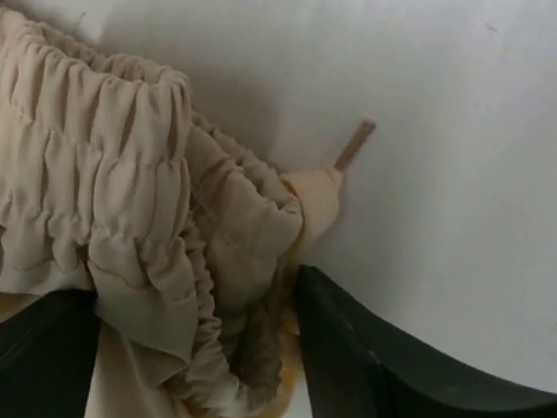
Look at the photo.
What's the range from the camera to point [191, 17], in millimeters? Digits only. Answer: 135
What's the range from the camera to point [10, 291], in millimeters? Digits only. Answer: 125
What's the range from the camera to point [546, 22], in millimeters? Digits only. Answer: 112
